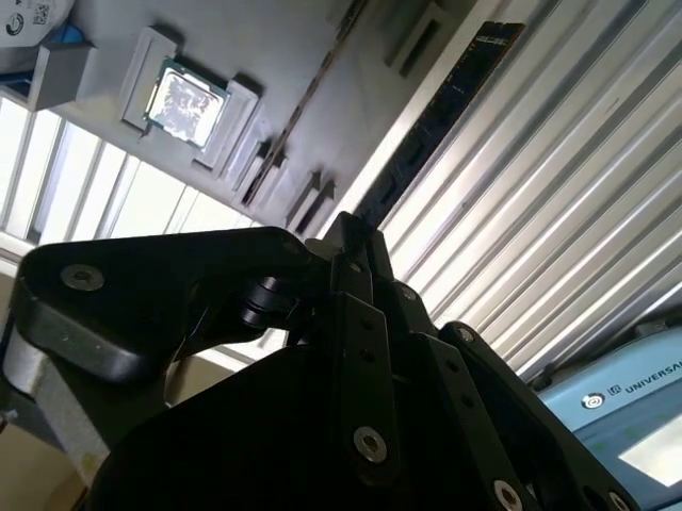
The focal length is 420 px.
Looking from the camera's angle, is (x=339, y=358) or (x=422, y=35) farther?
(x=422, y=35)

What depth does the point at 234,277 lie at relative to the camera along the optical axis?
0.310ft

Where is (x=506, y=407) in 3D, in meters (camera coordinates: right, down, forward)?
(0.038, 0.035, 0.096)

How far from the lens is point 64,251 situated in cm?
7.4

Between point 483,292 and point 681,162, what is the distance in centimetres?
14.9

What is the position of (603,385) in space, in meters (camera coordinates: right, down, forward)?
(0.201, 0.100, 0.318)

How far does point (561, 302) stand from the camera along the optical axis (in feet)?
1.048

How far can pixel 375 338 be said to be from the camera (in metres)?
0.088

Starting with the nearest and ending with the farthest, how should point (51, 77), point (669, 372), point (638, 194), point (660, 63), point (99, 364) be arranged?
point (99, 364)
point (51, 77)
point (660, 63)
point (638, 194)
point (669, 372)

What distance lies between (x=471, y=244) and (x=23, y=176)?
0.976 ft

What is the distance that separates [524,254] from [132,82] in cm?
27.0

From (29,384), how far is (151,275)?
0.086 feet

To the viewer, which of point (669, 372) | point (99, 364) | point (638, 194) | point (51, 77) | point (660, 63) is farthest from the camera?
point (669, 372)

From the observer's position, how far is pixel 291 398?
0.075 meters

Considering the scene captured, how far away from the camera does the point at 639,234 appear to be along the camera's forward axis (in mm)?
291

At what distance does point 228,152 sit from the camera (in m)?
0.243

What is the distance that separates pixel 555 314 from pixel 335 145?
21.7 cm

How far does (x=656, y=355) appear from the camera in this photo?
0.305 metres

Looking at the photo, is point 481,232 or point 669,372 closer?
point 481,232

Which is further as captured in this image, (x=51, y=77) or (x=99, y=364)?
(x=51, y=77)

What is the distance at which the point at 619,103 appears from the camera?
0.247 metres

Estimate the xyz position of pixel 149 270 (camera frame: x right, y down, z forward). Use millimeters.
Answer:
(-37, 3, 81)

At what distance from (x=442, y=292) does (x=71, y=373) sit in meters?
0.275
